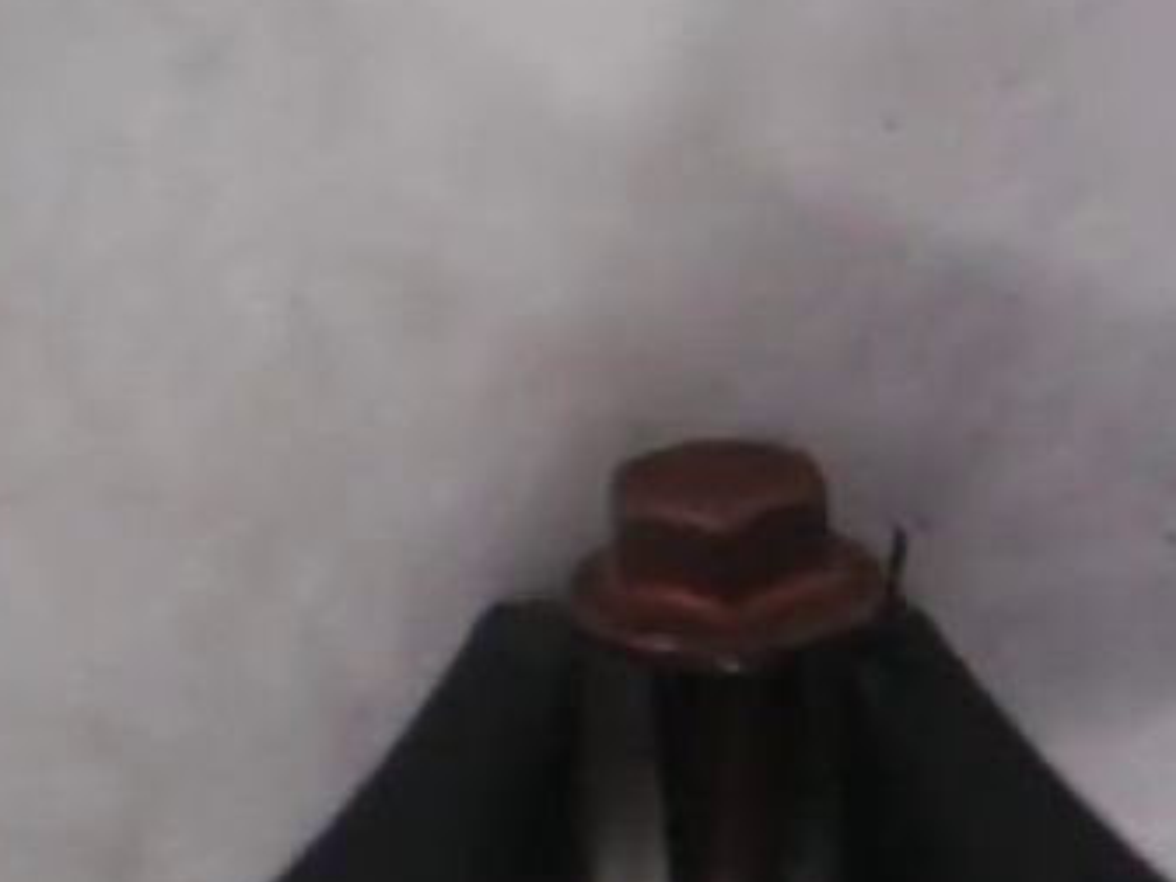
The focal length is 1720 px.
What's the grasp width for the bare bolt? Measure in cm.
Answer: 1.8 centimetres or so.
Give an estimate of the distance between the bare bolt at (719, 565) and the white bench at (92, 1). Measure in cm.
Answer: Straight line: 5.7 centimetres.
